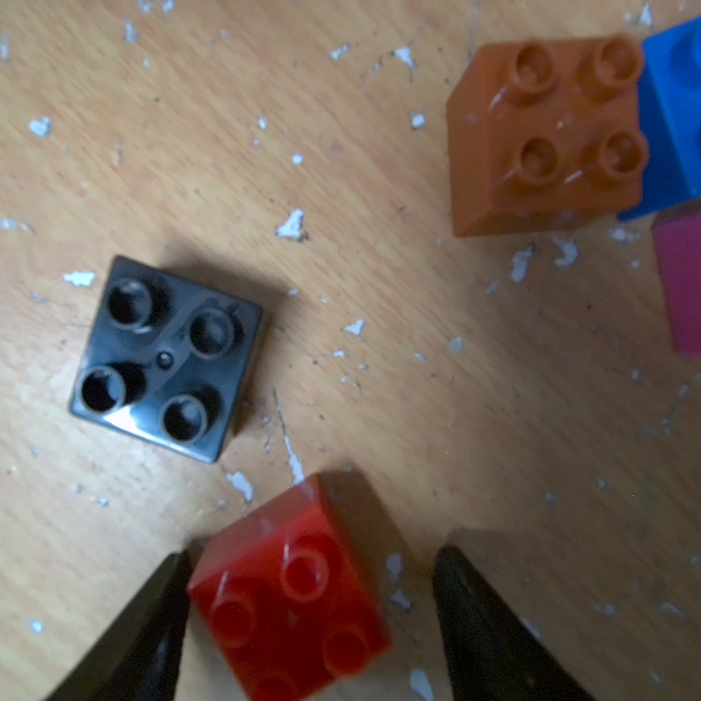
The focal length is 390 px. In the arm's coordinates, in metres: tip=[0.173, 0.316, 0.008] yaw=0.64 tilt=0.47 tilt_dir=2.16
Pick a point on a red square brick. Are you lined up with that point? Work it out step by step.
Red square brick: at (291, 600)
Going straight down, the gripper lands at: (305, 570)
Offset right in the picture ~ -0.003 m
Offset up in the picture ~ 0.004 m
Picture right, in the arm's axes = (cos(yaw), sin(yaw)) = (cos(0.64), sin(0.64)) = (0.802, 0.597)
Picture up, in the arm's axes = (-sin(yaw), cos(yaw)) = (-0.597, 0.802)
Move = offset right * picture right + offset up * picture up = -0.003 * (0.802, 0.597) + 0.004 * (-0.597, 0.802) = (-0.005, 0.001) m
Goal = tip + move = (0.173, 0.316) + (-0.005, 0.001) = (0.168, 0.317) m
Distance to move = sqrt((-0.005)**2 + 0.001**2) = 0.005 m
Lined up (within 0.02 m)? 0.005 < 0.02, so yes
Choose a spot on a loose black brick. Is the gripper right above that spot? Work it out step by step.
Loose black brick: at (166, 357)
Going straight down, the gripper lands at: (305, 570)
Offset right in the picture ~ -0.029 m
Offset up in the picture ~ 0.049 m
Picture right, in the arm's axes = (cos(yaw), sin(yaw)) = (cos(0.64), sin(0.64)) = (0.802, 0.597)
Picture up, in the arm's axes = (-sin(yaw), cos(yaw)) = (-0.597, 0.802)
Move = offset right * picture right + offset up * picture up = -0.029 * (0.802, 0.597) + 0.049 * (-0.597, 0.802) = (-0.053, 0.022) m
Goal = tip + move = (0.173, 0.316) + (-0.053, 0.022) = (0.120, 0.338) m
Distance to move = sqrt((-0.053)**2 + 0.022**2) = 0.057 m
Lined up (within 0.02 m)? 0.057 >= 0.02, so no
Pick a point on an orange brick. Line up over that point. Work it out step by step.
Orange brick: at (545, 133)
Going straight down, the gripper lands at: (305, 570)
Offset right in the picture ~ 0.043 m
Offset up in the picture ~ 0.089 m
Picture right, in the arm's axes = (cos(yaw), sin(yaw)) = (cos(0.64), sin(0.64)) = (0.802, 0.597)
Picture up, in the arm's axes = (-sin(yaw), cos(yaw)) = (-0.597, 0.802)
Move = offset right * picture right + offset up * picture up = 0.043 * (0.802, 0.597) + 0.089 * (-0.597, 0.802) = (-0.019, 0.097) m
Goal = tip + move = (0.173, 0.316) + (-0.019, 0.097) = (0.154, 0.413) m
Distance to move = sqrt((-0.019)**2 + 0.097**2) = 0.099 m
Lined up already (within 0.02 m)? 0.099 >= 0.02, so no
